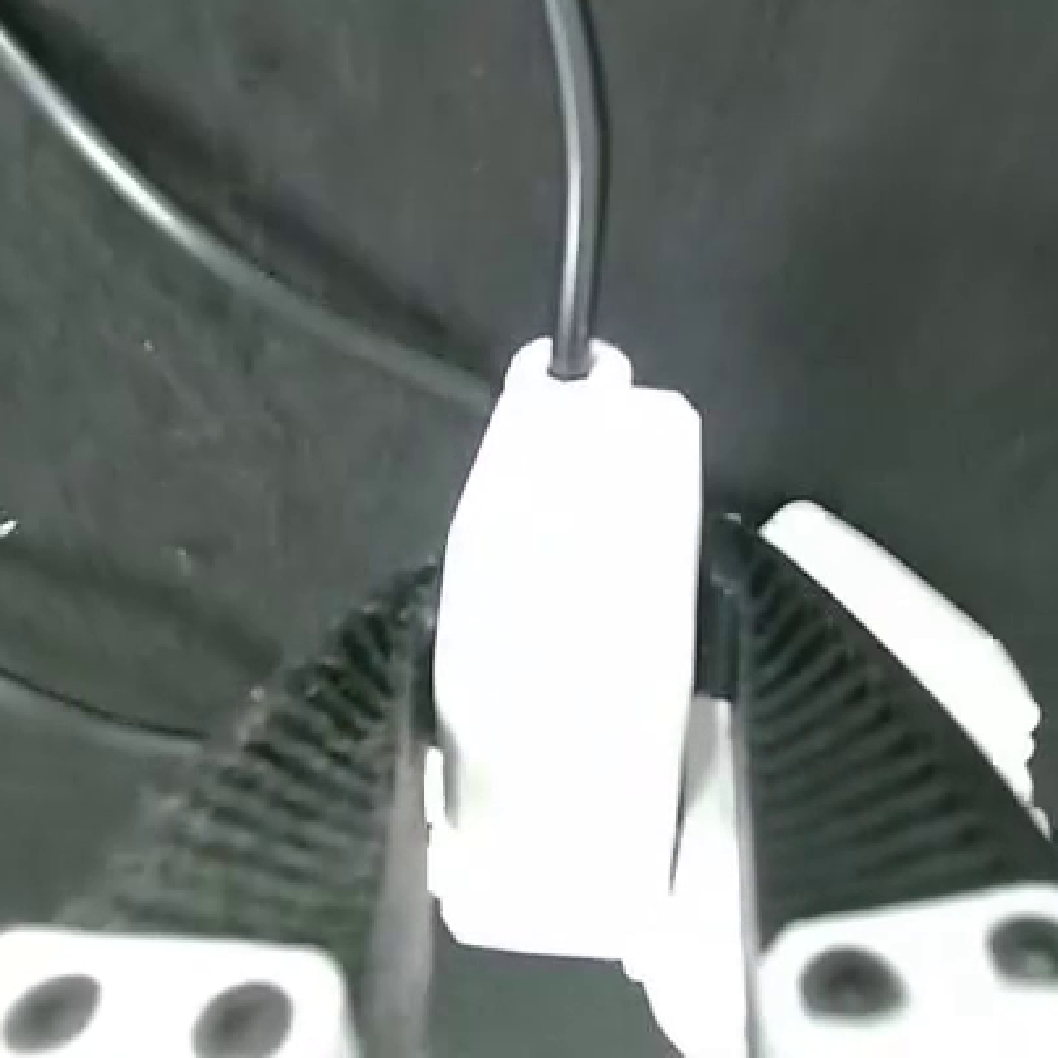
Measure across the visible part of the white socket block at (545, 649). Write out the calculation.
Real size ~ 2.4 cm
Opposite edges: (435, 644), (694, 656)
Size in the image = sqrt((694 - 435)**2 + (656 - 644)**2) = 259 px
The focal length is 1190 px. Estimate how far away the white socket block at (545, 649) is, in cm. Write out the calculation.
Distance = focal length * real size / size in the image = 1190 * 2.4 / 259 = 11.0 cm
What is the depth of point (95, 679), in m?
0.188
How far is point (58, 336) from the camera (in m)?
0.166
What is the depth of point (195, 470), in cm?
17.5
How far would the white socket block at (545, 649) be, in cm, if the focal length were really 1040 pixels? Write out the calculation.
Distance = focal length * real size / size in the image = 1040 * 2.4 / 259 = 9.6 cm
